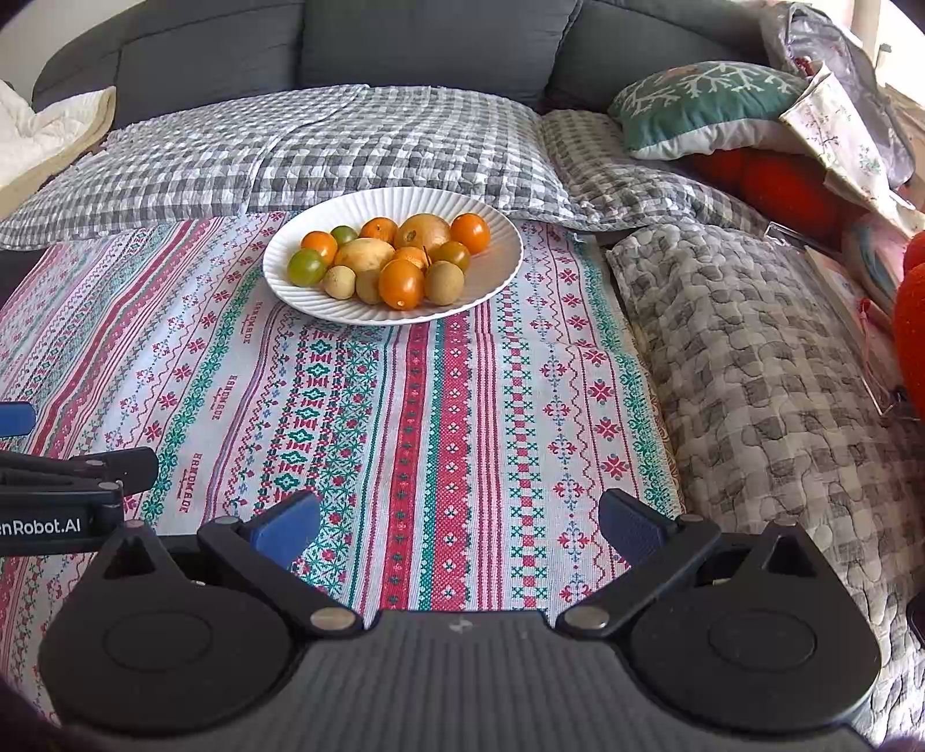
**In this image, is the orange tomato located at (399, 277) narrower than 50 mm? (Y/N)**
Y

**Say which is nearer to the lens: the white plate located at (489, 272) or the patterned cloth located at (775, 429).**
patterned cloth

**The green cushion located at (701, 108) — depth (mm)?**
364

